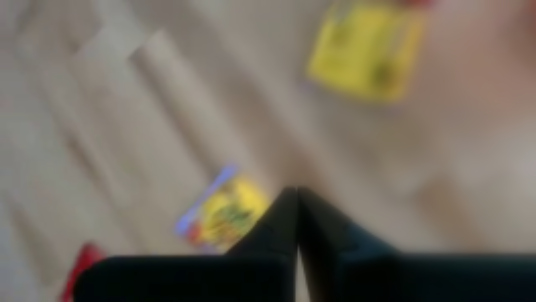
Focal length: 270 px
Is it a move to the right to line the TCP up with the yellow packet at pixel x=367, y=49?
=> yep
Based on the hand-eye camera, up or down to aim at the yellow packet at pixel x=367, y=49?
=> up
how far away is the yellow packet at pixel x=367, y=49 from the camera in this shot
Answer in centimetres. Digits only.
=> 21.4
